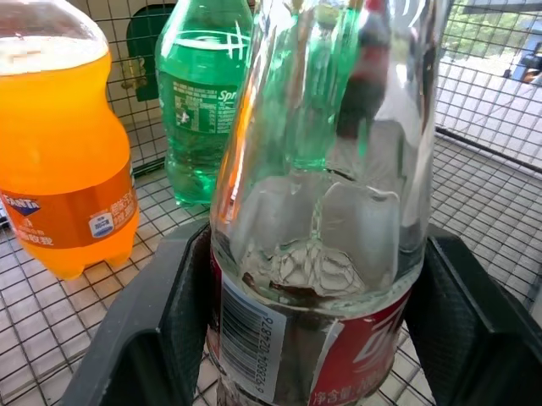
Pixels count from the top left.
greater camera distance (point [171, 207], the orange soda bottle located at [61, 152]) ... point [171, 207]
extra camera distance point [55, 322] compared to point [371, 326] (centimeters) ... 10.8
the orange soda bottle located at [61, 152] to point [55, 322] straight line (centimeters) ... 9.3
point [451, 265] z distance from camera (centimeters) ... 6.8
farther from lens, point [129, 287] or point [163, 95] ... point [163, 95]
straight-line distance point [371, 326] to point [129, 287] (centimeters) ... 4.9
sensor-to-point [30, 267] distance (centimeters) ... 19.8
estimated 3D distance, point [30, 267] to point [451, 265] (centimeters) ... 22.4
